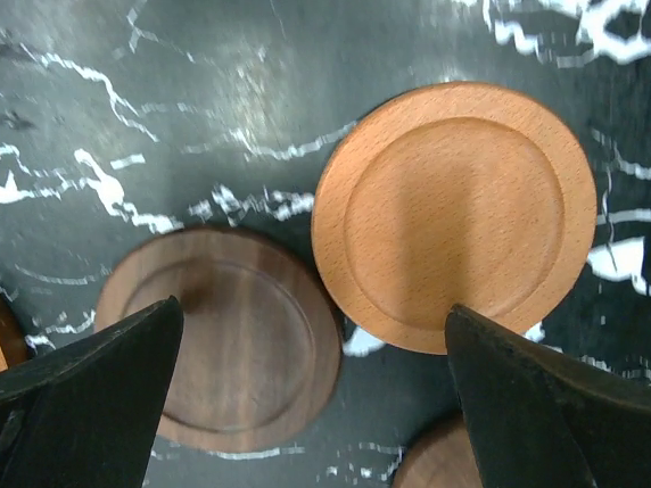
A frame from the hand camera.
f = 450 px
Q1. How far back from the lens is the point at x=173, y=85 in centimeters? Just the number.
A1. 13.9

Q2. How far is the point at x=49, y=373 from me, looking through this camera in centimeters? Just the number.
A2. 8.3

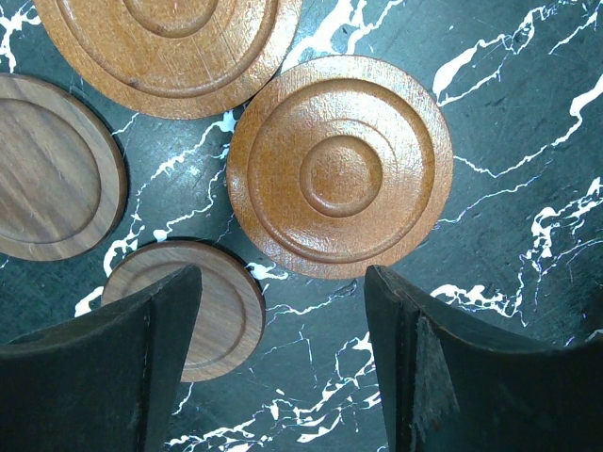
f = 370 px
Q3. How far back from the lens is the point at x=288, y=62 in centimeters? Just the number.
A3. 17.0

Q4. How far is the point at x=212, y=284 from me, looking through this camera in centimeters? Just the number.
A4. 19.9

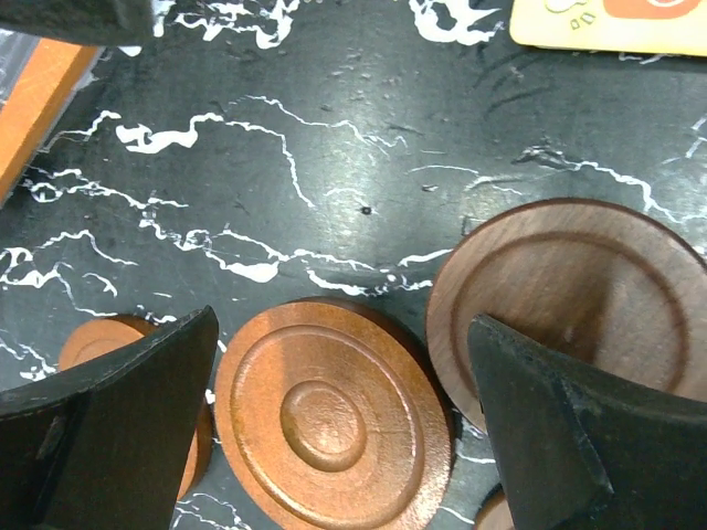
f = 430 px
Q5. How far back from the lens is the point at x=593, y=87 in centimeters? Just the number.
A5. 13.2

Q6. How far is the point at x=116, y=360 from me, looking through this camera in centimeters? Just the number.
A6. 9.8

